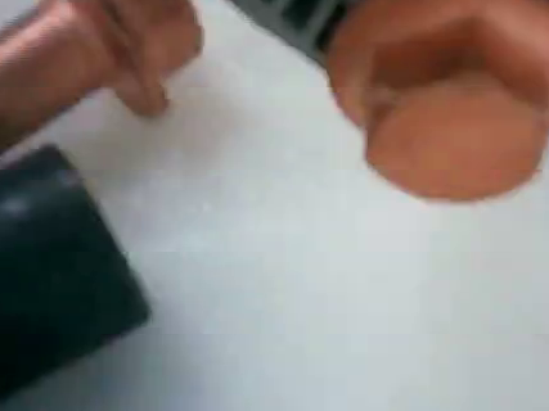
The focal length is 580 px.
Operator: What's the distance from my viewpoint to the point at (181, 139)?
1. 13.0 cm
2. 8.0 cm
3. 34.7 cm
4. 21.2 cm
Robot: 1. 13.0 cm
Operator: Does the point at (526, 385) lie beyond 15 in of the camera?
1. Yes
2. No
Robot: 2. No
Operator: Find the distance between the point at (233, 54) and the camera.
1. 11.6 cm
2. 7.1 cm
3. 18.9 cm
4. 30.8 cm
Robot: 1. 11.6 cm
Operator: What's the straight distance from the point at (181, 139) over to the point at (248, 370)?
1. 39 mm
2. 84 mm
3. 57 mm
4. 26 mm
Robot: 2. 84 mm
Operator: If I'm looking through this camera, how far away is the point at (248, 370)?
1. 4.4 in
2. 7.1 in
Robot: 2. 7.1 in
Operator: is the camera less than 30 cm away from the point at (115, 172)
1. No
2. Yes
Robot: 2. Yes
